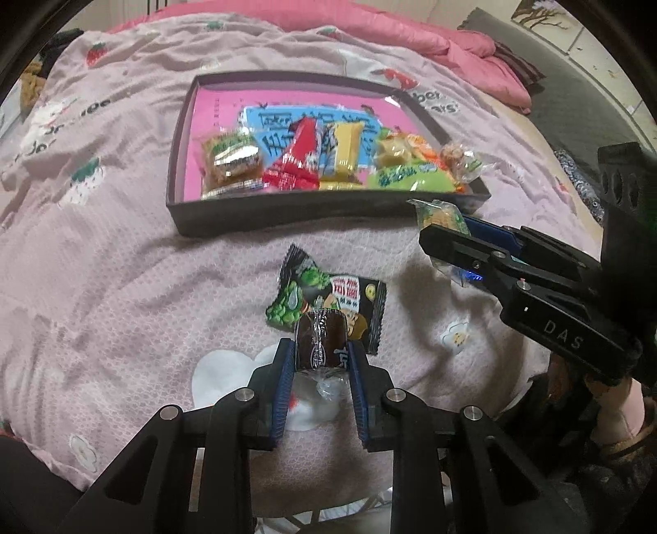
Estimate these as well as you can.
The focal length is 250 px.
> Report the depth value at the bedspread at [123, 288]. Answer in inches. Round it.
5 in
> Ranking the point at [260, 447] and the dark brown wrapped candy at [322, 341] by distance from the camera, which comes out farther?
The dark brown wrapped candy at [322, 341]
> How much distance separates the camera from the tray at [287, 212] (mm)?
165 mm
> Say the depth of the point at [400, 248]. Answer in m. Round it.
0.20 m
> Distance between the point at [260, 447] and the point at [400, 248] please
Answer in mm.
173 mm
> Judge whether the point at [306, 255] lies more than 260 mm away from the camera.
No
